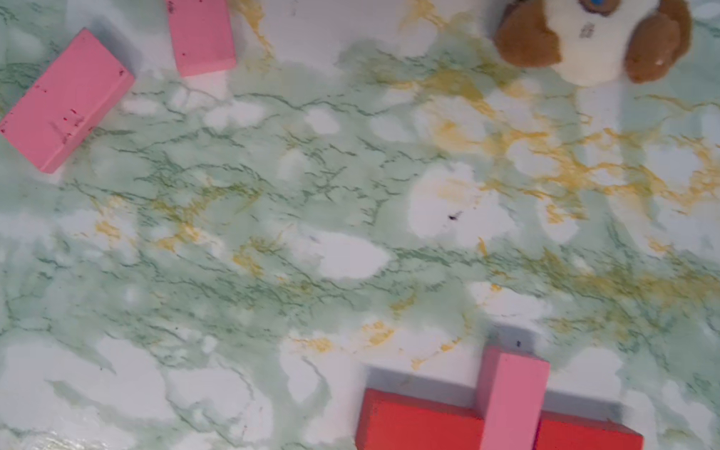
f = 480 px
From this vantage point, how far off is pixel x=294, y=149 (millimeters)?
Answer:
Around 246 mm.
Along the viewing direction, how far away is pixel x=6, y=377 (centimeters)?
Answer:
20.2 cm.
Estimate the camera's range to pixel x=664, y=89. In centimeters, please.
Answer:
The depth is 31.6 cm.
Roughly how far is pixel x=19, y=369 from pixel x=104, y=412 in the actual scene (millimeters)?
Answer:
Best guess: 46 mm.
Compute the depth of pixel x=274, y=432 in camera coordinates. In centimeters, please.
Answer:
The depth is 24.6 cm.
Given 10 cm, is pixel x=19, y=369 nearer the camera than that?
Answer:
no
